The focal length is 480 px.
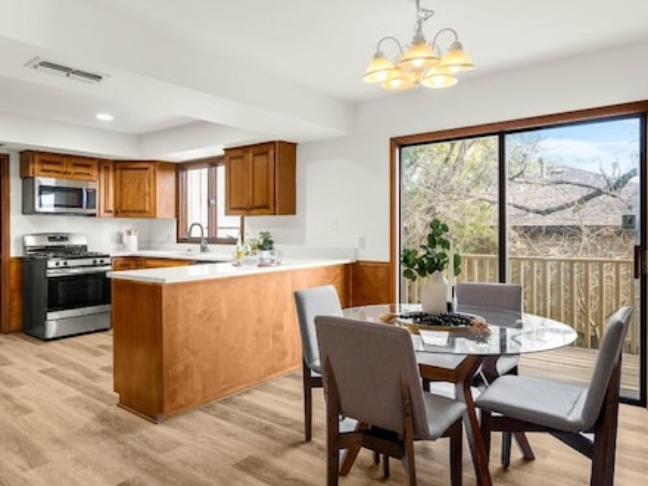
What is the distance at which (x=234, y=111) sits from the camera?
359cm

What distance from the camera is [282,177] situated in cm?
484

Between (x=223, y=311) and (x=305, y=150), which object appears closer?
(x=223, y=311)

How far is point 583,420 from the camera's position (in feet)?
6.39

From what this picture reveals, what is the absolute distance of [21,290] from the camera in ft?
16.8

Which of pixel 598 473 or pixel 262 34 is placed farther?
pixel 262 34

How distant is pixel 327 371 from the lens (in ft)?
6.55

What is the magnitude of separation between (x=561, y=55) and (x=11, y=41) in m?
3.48

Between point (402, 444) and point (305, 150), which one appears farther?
point (305, 150)

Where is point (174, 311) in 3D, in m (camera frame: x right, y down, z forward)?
(-0.97, 0.44, 2.96)

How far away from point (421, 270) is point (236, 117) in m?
2.06

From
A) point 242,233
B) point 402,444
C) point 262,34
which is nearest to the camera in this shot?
point 402,444

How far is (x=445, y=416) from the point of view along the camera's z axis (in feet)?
6.52

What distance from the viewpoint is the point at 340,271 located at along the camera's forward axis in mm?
4586

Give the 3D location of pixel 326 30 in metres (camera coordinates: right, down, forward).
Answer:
(0.00, -1.31, 2.95)

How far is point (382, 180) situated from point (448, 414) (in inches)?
111

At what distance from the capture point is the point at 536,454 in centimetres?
271

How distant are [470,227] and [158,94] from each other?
127 inches

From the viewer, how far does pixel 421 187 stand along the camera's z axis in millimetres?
4800

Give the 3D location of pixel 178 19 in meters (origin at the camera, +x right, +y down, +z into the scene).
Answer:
(-0.84, -1.29, 2.67)

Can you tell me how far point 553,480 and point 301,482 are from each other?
1214 millimetres

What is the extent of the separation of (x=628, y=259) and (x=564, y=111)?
1630 mm

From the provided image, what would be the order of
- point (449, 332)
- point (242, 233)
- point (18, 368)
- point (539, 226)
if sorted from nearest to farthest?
point (449, 332)
point (18, 368)
point (539, 226)
point (242, 233)
